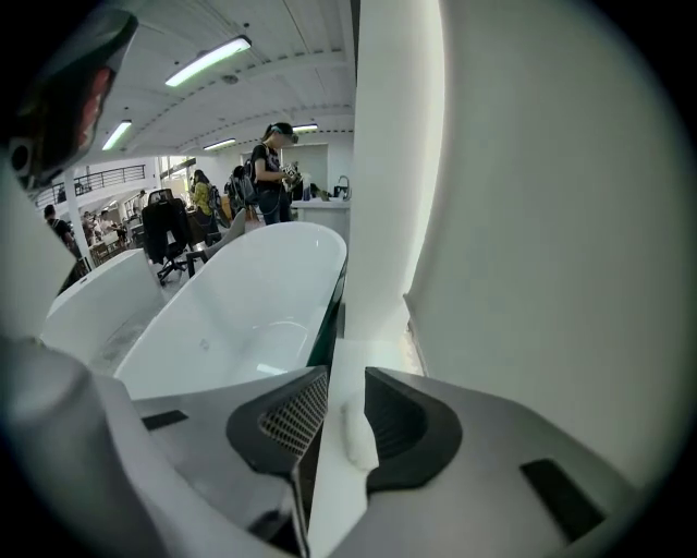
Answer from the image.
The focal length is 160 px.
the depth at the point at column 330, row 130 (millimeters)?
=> Looks like 3574 mm.
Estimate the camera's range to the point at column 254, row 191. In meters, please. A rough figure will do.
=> Close to 1.28 m.
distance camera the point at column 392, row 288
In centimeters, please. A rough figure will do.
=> It's about 42 cm away.
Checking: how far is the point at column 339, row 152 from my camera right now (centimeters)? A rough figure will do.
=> About 406 cm from the camera.
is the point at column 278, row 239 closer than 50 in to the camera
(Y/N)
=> Y
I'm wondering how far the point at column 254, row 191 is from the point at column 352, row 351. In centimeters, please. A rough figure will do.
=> They're about 156 cm apart.
